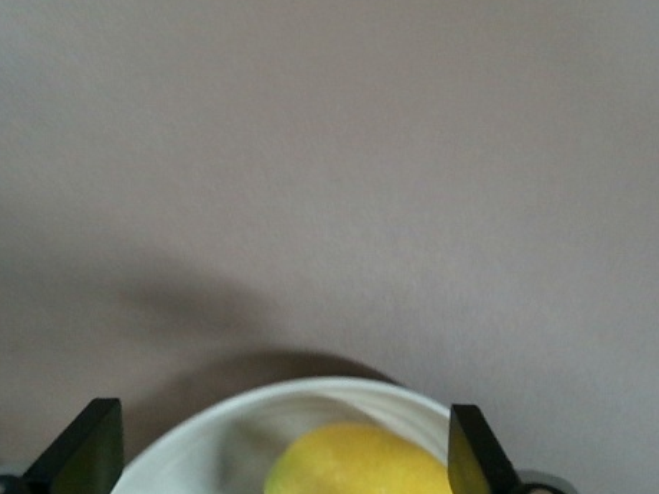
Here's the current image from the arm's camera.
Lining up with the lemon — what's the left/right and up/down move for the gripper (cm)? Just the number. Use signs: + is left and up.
[-2.1, -2.6]
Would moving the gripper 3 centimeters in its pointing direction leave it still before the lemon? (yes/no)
No.
